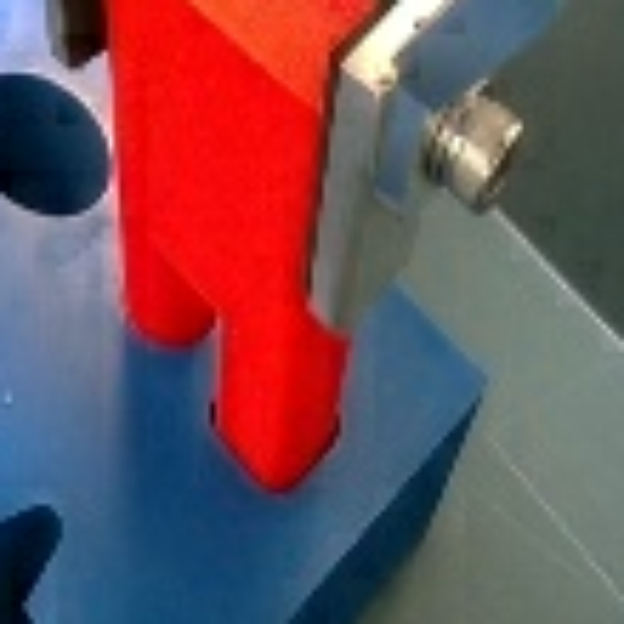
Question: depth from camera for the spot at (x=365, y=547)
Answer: 19.3 cm

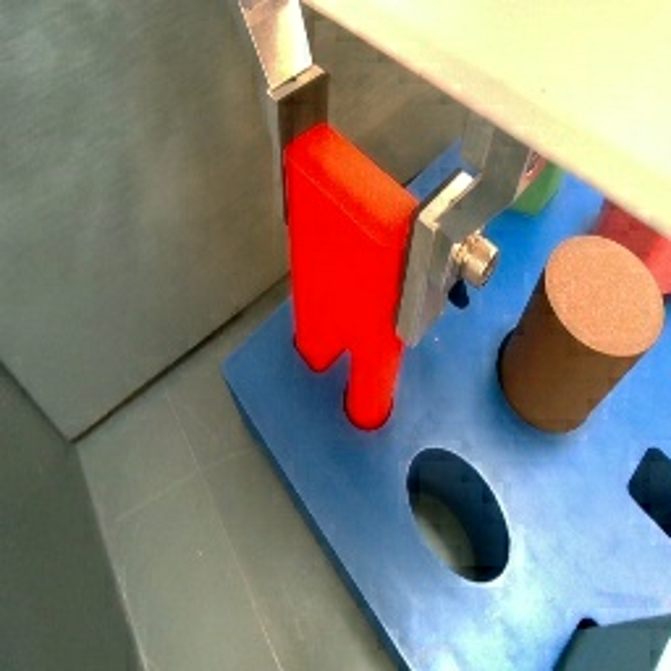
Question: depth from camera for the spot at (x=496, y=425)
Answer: 17.6 cm

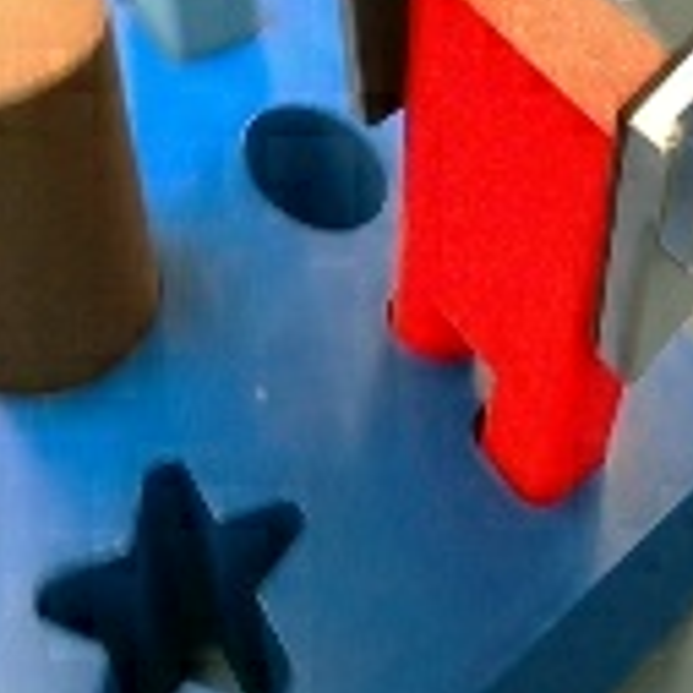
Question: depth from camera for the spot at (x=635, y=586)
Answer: 16.3 cm

